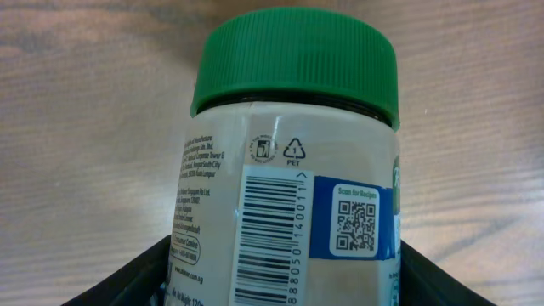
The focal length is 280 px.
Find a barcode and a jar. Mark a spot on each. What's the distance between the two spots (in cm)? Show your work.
Barcode: pixel (276, 192), depth ≈ 5.6 cm
Jar: pixel (286, 229), depth ≈ 5.5 cm
Offset across the image ≈ 0.7 cm
Depth offset = 5.6 - 5.5 = 0.1 cm
Straight-line distance = √(offset across the image² + depth offset²) = √(0.7² + 0.1²) = 0.7 cm
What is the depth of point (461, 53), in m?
0.18
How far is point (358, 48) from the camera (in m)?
0.06
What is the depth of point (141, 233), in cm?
20.1
